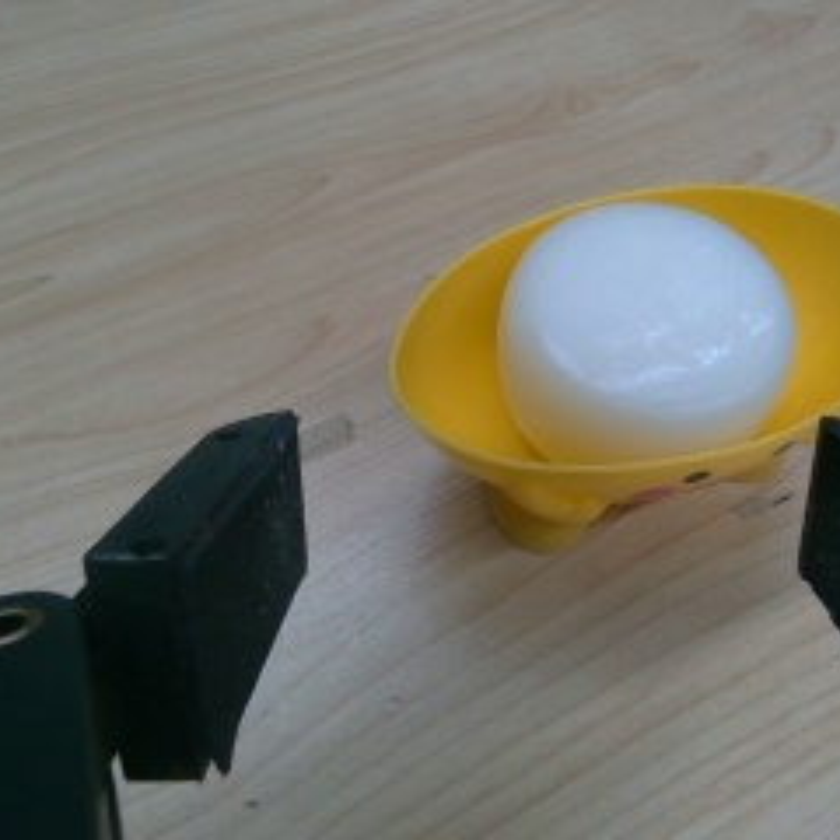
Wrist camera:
To drag the white ball toward the centre of the photo, which way should it be pulled, left or right?
(A) right
(B) left
Answer: B
Which half of the photo, right or left, would you crop off to keep the white ball?
(A) left
(B) right
Answer: A
